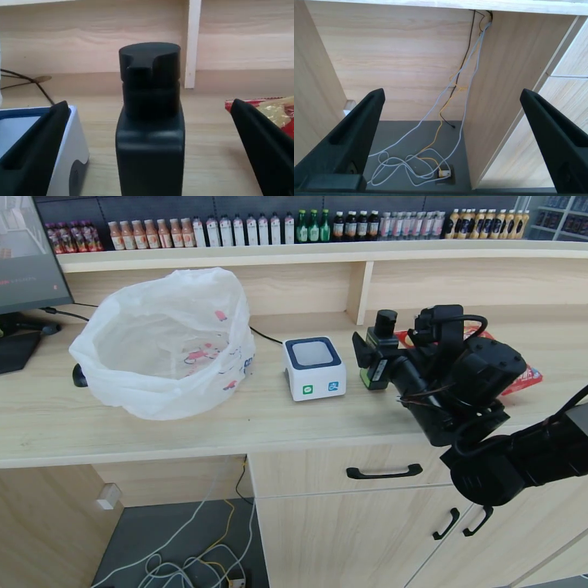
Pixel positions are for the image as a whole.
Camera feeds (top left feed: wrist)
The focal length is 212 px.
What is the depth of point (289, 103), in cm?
17.9
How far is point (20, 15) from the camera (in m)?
0.444
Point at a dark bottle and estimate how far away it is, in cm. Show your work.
Position in the image: (149, 160)
Endpoints: (116, 131), (184, 131)
Apparent size = 184 - 116 = 68 px
True size ~ 3.1 cm
Distance = focal length * true size / apparent size = 212 * 3.1 / 68 = 9.7 cm
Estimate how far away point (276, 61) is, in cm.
41.7
